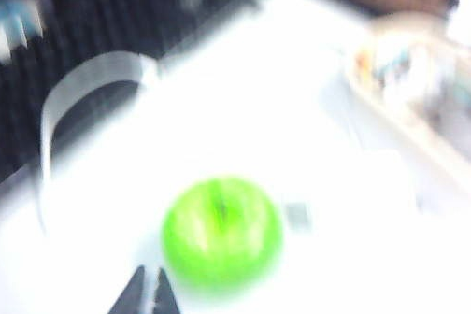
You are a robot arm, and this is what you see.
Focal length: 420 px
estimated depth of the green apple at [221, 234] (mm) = 240
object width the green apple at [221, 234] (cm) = 7.1
